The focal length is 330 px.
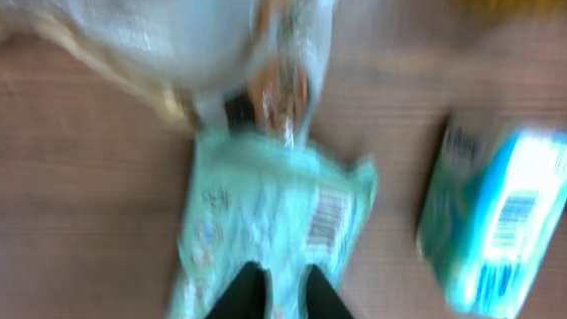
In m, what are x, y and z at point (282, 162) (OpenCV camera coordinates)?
(0.000, 0.001, 0.137)

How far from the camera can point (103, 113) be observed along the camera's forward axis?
15.5cm

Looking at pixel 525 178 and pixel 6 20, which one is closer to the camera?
pixel 525 178

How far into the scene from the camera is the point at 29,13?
5.64 inches

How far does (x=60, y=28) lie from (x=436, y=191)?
18.7cm

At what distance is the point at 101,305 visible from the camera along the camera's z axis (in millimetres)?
185

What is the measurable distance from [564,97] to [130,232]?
0.224 m

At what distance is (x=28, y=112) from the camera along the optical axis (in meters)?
0.155

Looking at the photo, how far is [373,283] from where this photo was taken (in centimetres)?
18.0

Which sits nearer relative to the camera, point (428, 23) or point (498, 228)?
point (498, 228)

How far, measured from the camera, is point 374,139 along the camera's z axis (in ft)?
0.520

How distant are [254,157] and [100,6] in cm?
9.5

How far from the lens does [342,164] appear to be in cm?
16.2

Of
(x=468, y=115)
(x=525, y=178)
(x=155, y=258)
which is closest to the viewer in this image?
(x=525, y=178)

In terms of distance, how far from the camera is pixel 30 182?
0.540 feet

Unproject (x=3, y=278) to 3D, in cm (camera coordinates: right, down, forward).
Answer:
(-15.7, 6.6, 18.0)

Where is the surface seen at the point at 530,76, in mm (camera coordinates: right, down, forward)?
(113, -38, 150)

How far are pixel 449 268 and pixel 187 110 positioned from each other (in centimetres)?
13.3

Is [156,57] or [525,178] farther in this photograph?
[156,57]

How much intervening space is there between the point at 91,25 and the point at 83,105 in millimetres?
36

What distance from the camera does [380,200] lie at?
0.167 meters

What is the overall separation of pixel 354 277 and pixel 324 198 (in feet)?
0.224

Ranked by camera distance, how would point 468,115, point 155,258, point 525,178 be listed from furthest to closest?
point 155,258 → point 468,115 → point 525,178
